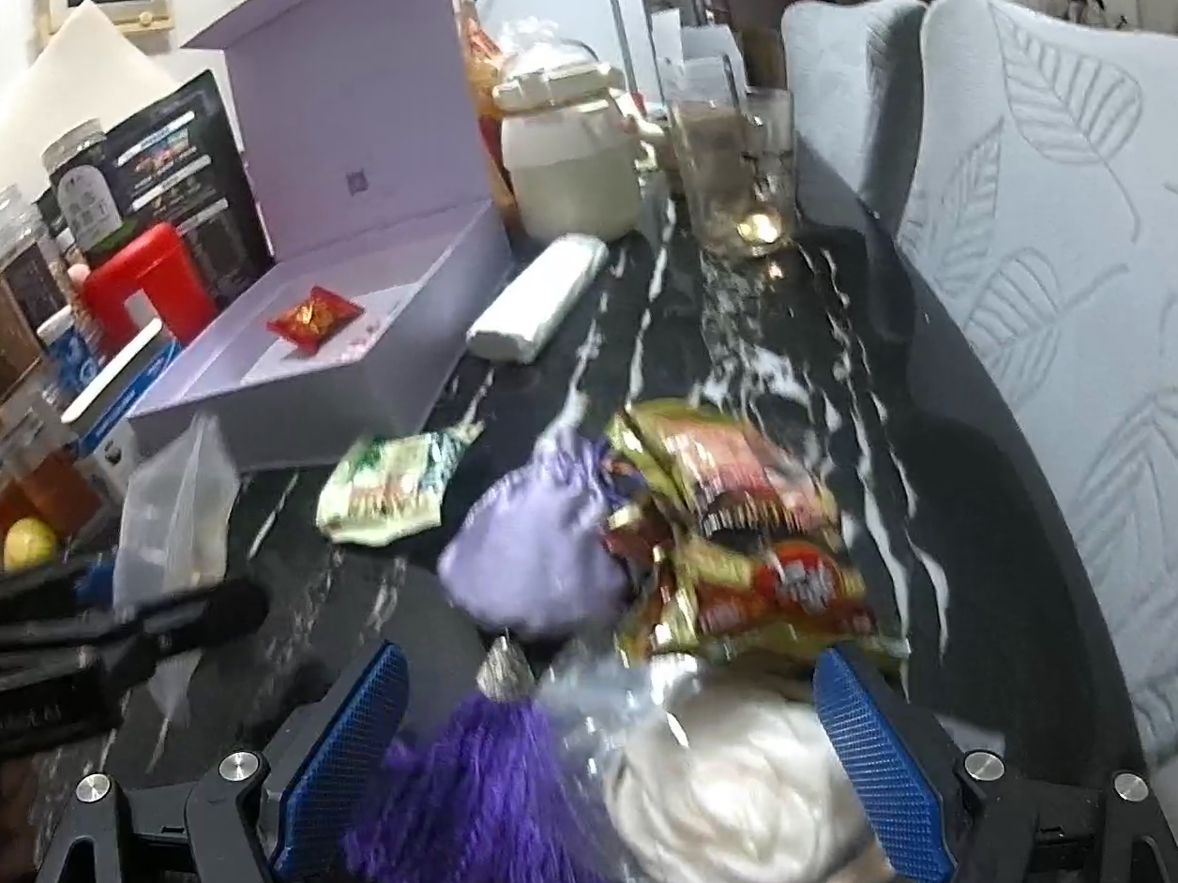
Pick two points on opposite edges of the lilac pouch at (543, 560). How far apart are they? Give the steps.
True span ≈ 5.8 cm
Opposite edges: (481, 624), (607, 497)
Span in pixels = √((607 - 481)² + (624 - 497)²) = 179 px
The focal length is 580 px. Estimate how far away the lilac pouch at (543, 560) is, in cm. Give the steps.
Depth = focal length · true span / span in pixels = 580 · 5.8 / 179 = 18.8 cm
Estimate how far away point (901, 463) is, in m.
0.209
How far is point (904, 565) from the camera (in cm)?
17.7
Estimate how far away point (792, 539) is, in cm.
14.1
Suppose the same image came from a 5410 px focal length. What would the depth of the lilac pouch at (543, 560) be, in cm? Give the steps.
Depth = focal length · true span / span in pixels = 5410 · 5.8 / 179 = 175.3 cm
